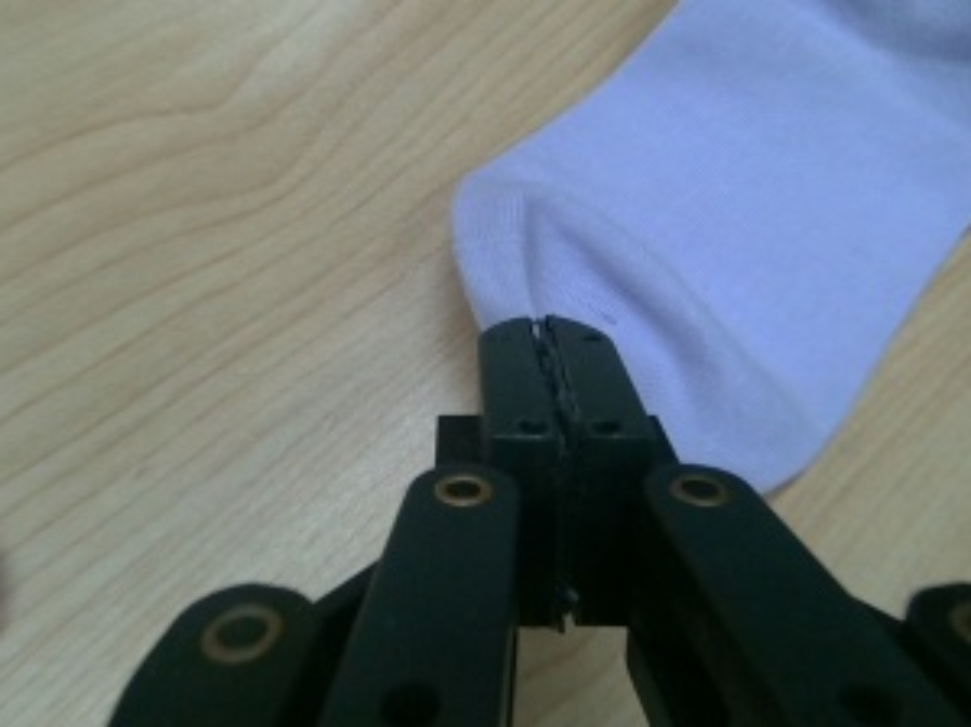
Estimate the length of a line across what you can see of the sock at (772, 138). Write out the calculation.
Real size ≈ 7.8 cm
Edge pixels: (651, 37), (931, 270)
Size in pixels = √((931 − 651)² + (270 − 37)²) = 364 px
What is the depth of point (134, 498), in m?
0.12
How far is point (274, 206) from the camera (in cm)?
14.4
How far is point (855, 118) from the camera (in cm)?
15.0
